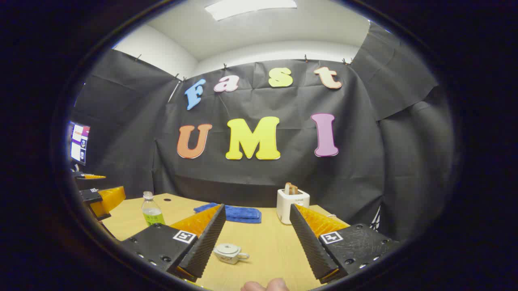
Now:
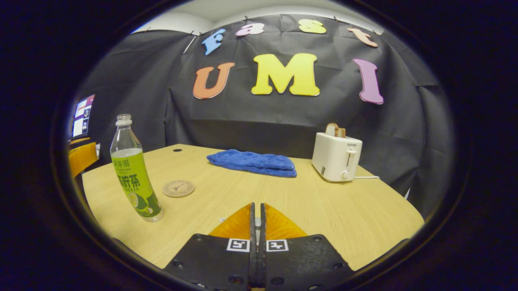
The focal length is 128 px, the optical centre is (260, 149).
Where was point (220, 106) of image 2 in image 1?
[201, 167]
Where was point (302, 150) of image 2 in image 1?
[269, 202]
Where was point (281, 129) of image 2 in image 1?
[250, 188]
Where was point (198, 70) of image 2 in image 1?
[181, 127]
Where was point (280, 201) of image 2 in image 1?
[246, 241]
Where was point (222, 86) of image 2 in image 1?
[202, 149]
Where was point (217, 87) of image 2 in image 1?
[198, 149]
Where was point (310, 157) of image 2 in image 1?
[275, 206]
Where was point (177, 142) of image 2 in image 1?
[165, 191]
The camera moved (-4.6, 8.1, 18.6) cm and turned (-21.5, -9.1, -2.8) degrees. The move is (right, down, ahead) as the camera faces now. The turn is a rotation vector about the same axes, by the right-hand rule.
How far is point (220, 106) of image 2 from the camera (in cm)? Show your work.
Same point in image 1: (201, 167)
Lens distortion: too large to triangulate
Depth by eye ≈ 68.1 cm
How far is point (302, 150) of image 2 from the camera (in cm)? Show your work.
Same point in image 1: (269, 202)
Lens distortion: too large to triangulate
Depth by eye ≈ 60.9 cm
